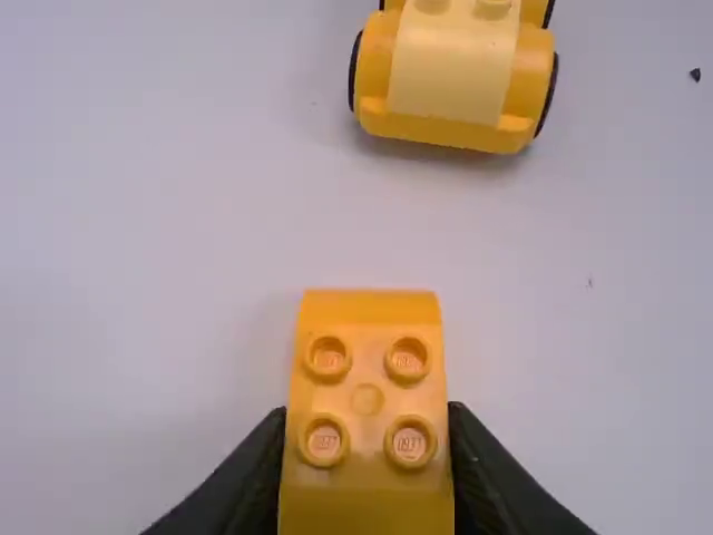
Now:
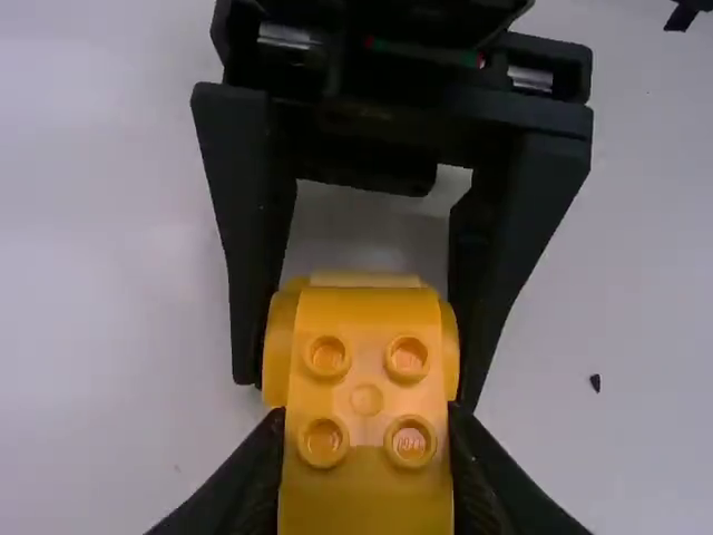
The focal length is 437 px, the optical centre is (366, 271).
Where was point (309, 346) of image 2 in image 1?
moved
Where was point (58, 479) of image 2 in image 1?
[231, 105]
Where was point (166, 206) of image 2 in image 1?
out of view
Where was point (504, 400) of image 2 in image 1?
[605, 85]
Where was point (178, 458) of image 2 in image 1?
[321, 100]
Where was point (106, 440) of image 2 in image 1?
[265, 88]
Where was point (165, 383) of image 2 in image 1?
[310, 60]
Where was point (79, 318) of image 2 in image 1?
[243, 24]
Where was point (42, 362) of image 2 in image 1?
[217, 46]
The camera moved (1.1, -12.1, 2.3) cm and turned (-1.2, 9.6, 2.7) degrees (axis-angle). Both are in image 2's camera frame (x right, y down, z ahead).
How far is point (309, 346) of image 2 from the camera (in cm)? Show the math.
Same point in image 1: it moved, so can't triangulate
Depth by eye ≈ 8.6 cm
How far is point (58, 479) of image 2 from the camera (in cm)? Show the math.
Same point in image 1: (231, 105)
Lens distortion: small
Without the rotation = (231, 105) rotated by (1.2, -9.6, -2.7) degrees = (135, 91)
Disparity in y = 91 − 479 = -388 px
Pixels from centre = 91 − 271 = -180 px
Depth = (focal length × move down − pixels from centre × move ahead) ÷ disparity = (437 × (-12.1) − (-180) × 2.3) ÷ (-388) = (-5287.7 − (-414)) ÷ (-388) = -4873.7 ÷ (-388) = 12.6 cm
